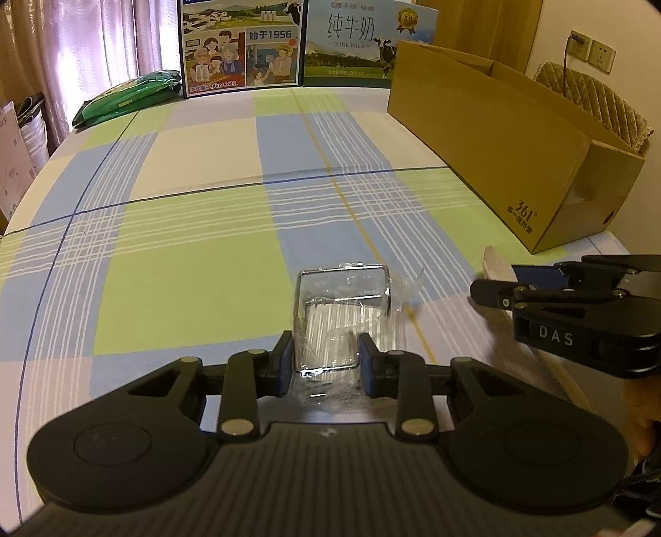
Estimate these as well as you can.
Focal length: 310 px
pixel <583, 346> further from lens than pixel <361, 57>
No.

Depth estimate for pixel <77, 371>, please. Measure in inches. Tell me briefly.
Maybe 5.6 inches.

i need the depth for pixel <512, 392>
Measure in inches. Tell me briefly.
Estimated at 2.8 inches.

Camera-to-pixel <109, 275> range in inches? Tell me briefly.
About 7.9 inches.

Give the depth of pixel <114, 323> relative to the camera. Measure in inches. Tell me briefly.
The depth is 6.8 inches.

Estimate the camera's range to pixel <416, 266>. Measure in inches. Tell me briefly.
9.2 inches, roughly.

